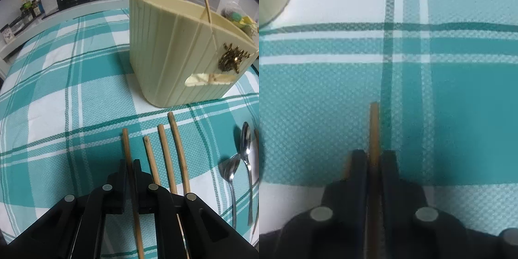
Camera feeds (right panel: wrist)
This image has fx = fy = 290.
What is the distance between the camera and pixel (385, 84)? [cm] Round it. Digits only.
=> 15
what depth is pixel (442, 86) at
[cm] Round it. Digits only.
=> 15
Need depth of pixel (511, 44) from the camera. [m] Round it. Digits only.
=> 0.16
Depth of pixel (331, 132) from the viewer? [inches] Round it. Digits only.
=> 6
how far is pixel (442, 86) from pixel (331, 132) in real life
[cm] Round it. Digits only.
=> 6
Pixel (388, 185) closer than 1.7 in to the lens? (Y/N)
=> N
